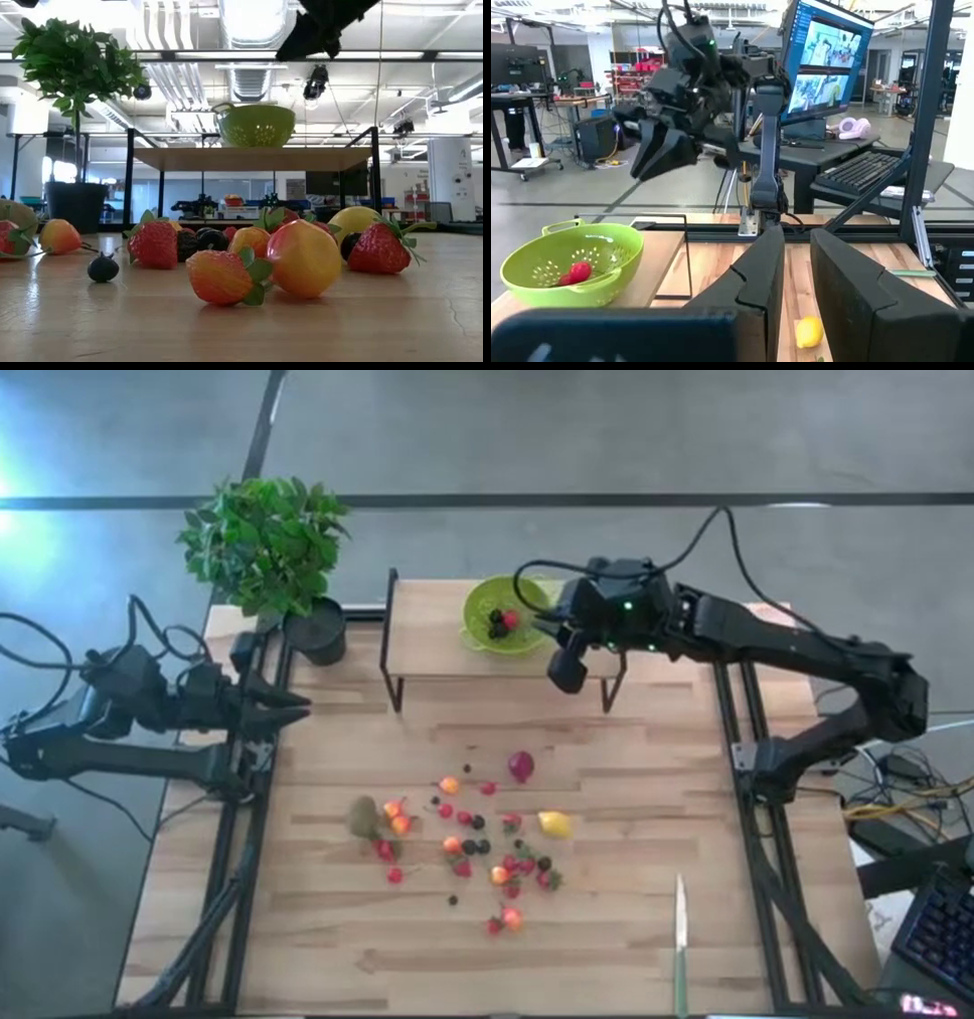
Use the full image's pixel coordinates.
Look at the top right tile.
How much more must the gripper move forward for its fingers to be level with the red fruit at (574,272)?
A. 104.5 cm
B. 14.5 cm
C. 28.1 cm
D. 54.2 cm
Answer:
C. 28.1 cm
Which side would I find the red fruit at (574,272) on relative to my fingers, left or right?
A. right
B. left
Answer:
B. left
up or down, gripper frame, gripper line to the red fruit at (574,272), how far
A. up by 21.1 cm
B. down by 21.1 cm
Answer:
B. down by 21.1 cm
